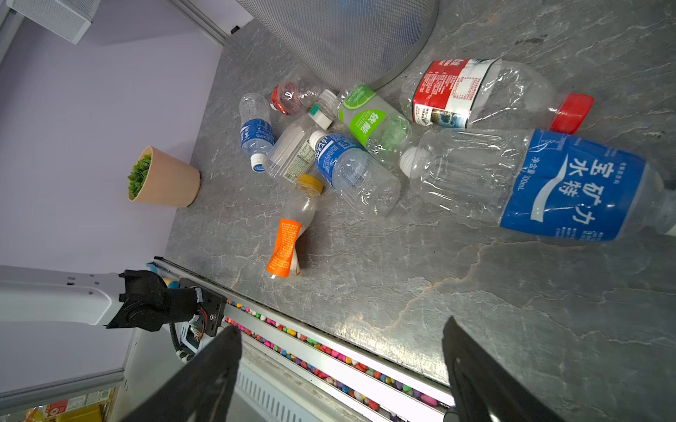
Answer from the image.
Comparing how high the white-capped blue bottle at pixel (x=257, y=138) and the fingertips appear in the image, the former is higher.
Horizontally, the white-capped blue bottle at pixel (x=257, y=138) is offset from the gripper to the left.
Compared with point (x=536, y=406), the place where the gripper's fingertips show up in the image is higher.
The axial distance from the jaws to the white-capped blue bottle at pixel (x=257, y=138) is 39.5 cm.
